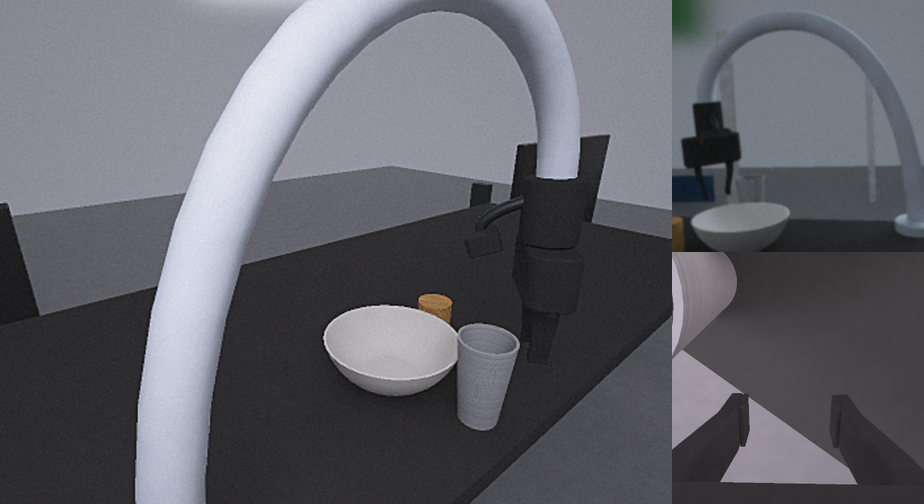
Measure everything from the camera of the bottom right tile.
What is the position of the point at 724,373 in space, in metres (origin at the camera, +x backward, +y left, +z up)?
(-0.203, 0.055, 0.003)

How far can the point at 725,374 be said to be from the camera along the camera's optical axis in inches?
7.99

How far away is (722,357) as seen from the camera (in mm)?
198

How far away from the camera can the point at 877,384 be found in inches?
7.98

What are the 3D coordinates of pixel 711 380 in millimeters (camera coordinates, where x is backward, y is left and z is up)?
(-900, 288, -8)

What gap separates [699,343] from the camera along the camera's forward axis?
0.638ft

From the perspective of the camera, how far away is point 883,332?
188 millimetres

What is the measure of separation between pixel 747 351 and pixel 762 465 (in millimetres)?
903

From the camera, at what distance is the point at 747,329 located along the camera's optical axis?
19.0 cm

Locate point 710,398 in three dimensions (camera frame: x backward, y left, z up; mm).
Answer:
(-926, 301, -71)

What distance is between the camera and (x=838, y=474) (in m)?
1.029

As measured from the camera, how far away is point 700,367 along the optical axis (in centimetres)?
88.4

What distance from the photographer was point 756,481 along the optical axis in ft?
3.456
